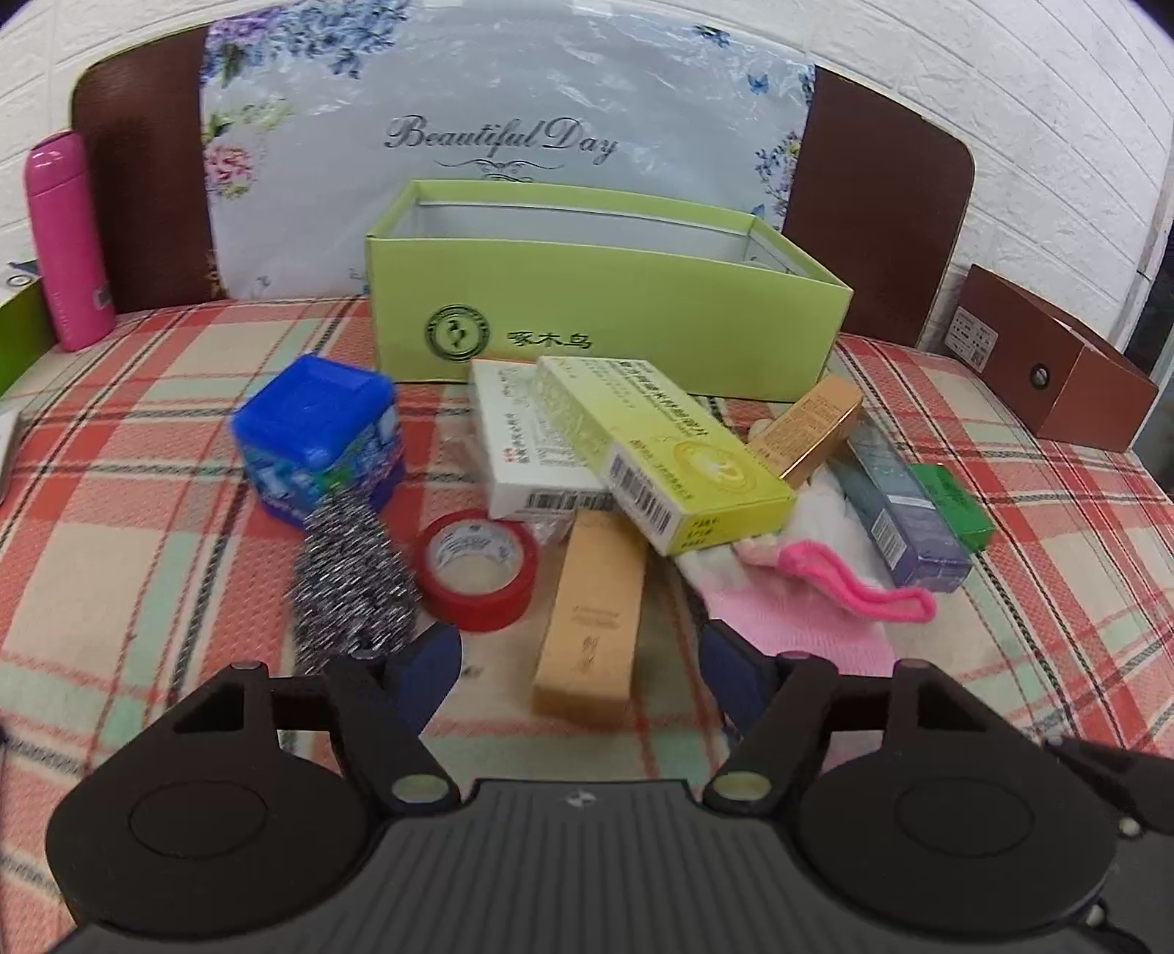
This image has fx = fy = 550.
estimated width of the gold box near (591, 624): 1.2 inches
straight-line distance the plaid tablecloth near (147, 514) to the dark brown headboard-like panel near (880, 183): 23.3 inches
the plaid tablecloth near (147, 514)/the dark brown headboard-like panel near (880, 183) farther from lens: The dark brown headboard-like panel
